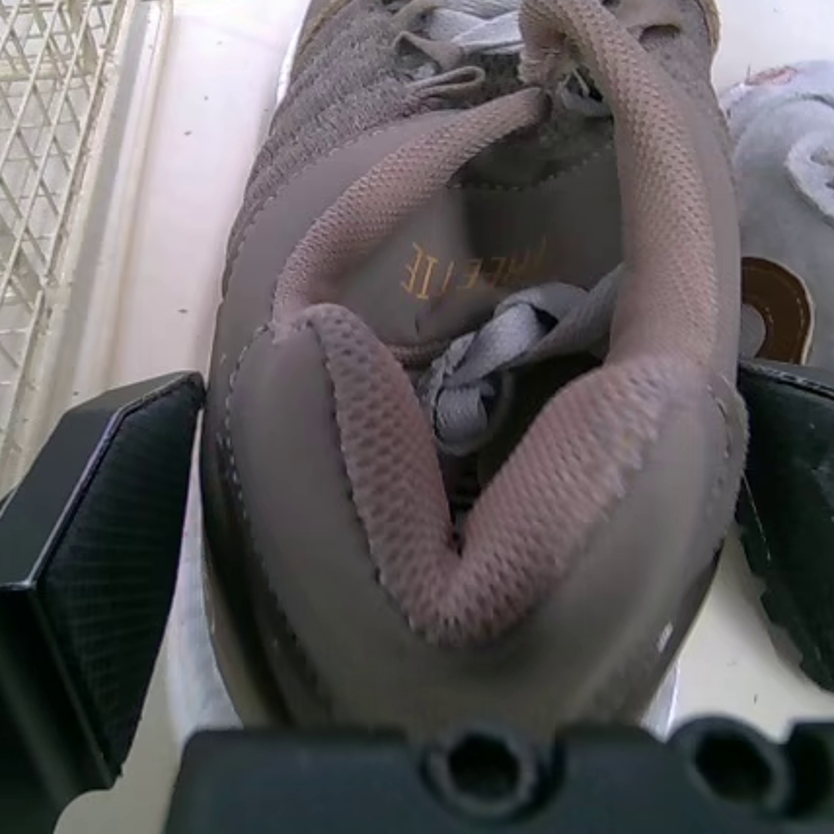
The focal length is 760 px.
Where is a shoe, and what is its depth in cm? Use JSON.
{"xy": [474, 419], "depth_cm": 8.5}
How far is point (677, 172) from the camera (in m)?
0.077
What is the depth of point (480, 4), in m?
0.122
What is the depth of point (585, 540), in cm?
6.1
